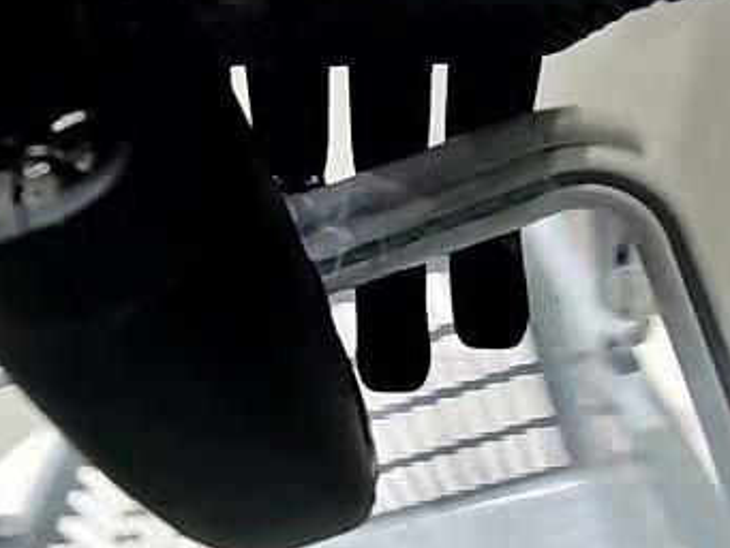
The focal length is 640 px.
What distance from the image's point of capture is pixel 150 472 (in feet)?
0.236

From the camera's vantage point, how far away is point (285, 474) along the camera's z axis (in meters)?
0.076

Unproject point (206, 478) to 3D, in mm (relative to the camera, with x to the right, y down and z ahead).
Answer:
(-18, 23, 74)

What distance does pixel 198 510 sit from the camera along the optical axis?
79mm

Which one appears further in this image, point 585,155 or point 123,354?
point 585,155

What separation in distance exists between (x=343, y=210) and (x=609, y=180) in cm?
3.9

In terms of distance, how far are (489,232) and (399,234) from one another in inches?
0.55

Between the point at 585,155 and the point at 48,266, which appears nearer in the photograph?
the point at 48,266

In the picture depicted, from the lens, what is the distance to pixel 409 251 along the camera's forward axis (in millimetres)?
95

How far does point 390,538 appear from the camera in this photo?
1.302 ft

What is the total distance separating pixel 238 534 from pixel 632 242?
72 mm

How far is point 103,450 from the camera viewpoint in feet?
0.228

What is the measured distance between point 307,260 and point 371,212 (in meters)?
0.026

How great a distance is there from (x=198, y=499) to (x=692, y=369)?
0.284 feet

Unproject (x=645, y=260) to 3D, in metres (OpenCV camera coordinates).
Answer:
(0.044, -0.002, 0.104)

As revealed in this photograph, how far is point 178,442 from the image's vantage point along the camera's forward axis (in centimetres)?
6.9

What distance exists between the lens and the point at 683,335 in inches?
4.37

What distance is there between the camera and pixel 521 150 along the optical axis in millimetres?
94

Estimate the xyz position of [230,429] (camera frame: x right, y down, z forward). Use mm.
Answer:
(-15, 17, 69)

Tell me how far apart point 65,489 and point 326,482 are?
0.245m
